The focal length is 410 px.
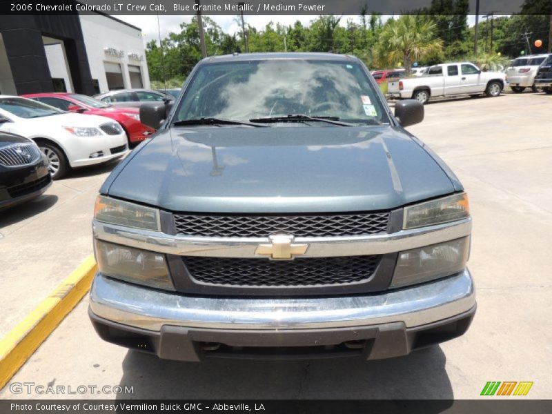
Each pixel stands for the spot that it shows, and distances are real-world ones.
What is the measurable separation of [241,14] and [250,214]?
4506cm

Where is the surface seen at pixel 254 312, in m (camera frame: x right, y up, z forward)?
(-0.09, -0.44, 1.72)

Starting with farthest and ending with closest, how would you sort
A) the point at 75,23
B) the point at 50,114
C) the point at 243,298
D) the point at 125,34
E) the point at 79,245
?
the point at 125,34 > the point at 75,23 > the point at 50,114 > the point at 79,245 > the point at 243,298

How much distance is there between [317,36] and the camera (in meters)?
56.4

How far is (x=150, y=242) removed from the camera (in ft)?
5.92

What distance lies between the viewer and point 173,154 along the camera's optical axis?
2234 mm

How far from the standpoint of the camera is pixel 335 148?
2.23m

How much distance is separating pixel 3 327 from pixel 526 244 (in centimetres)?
432

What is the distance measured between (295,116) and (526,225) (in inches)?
117

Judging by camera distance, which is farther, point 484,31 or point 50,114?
point 484,31

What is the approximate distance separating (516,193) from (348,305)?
4.56m

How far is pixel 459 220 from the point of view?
190cm

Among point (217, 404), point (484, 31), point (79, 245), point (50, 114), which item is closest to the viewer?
point (217, 404)

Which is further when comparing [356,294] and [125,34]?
[125,34]

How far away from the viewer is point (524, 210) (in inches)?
186

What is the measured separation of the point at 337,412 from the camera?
6.79 ft

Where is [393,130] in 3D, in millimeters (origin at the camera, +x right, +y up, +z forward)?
(755, 489, 2643)

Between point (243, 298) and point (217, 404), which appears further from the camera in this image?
point (217, 404)

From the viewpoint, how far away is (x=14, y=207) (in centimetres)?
570

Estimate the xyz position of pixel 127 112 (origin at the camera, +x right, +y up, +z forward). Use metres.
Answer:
(-3.44, 2.19, 9.58)

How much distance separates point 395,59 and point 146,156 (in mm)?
29116

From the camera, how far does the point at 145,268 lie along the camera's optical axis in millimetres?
1853

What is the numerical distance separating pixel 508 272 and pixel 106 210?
3.10m
